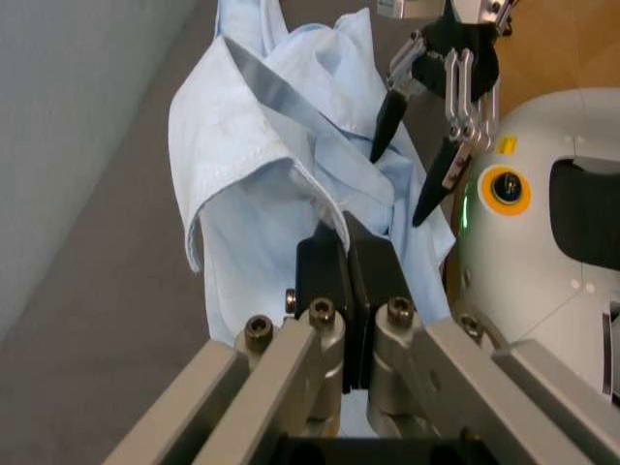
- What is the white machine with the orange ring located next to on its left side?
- The white machine is next to the light blue garment and the second gripper.
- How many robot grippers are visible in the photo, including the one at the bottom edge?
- There are two robot grippers visible.
- Please identify which of the point at [466, 244] and the point at [83, 275] is nearest the camera.
- the point at [83, 275]
- Let me know the depth of the blue shirt @ [262, 144].
- 123 millimetres
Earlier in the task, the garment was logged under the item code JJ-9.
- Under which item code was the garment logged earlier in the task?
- Item code JJ-9.
- So how far is the blue shirt @ [262, 144] from the point at [83, 275]?
- 447 millimetres
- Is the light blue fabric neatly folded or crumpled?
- The light blue fabric is crumpled.
- Distance of the point at [411, 328] from the lens?
- 95 millimetres
